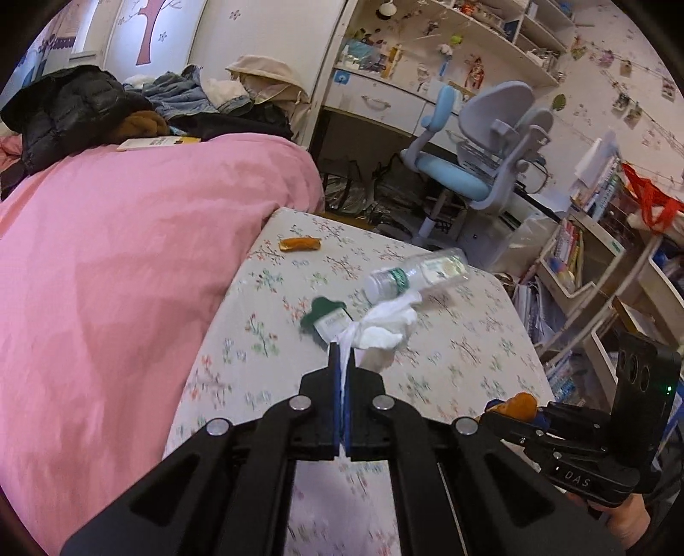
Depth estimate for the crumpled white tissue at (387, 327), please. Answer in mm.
129 millimetres

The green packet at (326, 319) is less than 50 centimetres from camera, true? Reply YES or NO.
YES

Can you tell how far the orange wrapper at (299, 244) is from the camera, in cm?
37 centimetres

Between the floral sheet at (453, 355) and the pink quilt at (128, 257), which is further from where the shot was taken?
the floral sheet

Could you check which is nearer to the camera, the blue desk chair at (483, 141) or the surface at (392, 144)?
the blue desk chair at (483, 141)

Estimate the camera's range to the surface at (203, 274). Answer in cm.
26 centimetres

